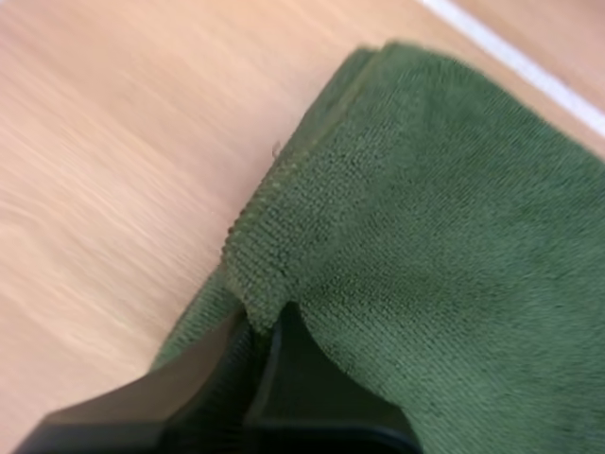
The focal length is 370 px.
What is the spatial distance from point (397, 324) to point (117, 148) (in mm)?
143

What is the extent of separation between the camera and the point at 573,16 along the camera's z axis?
0.217 meters

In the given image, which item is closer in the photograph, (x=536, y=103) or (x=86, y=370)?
(x=86, y=370)

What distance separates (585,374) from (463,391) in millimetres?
60

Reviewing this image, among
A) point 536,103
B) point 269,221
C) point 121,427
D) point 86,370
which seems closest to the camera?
point 121,427

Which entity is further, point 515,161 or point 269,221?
point 515,161

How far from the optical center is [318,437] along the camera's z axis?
0.045m

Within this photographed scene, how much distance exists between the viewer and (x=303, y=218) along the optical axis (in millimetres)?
118

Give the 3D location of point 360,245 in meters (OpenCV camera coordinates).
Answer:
(0.019, 0.007, 0.137)

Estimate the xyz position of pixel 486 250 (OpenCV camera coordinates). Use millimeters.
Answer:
(75, 11, 155)

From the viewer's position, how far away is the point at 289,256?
116 mm

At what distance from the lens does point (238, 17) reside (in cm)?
18.6

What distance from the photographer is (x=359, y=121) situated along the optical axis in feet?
0.417

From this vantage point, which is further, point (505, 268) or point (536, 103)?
point (536, 103)

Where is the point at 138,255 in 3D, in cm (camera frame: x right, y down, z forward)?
(-7.4, 1.3, 15.8)

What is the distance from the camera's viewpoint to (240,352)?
84 mm

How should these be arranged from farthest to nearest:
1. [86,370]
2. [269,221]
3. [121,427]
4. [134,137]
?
[134,137] → [86,370] → [269,221] → [121,427]

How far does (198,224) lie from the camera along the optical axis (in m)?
0.164

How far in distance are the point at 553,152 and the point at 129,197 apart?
0.637ft

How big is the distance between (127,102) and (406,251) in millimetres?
143

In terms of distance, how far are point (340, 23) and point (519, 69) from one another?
0.104 m

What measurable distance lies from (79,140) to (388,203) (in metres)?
0.139

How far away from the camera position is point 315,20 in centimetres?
19.2
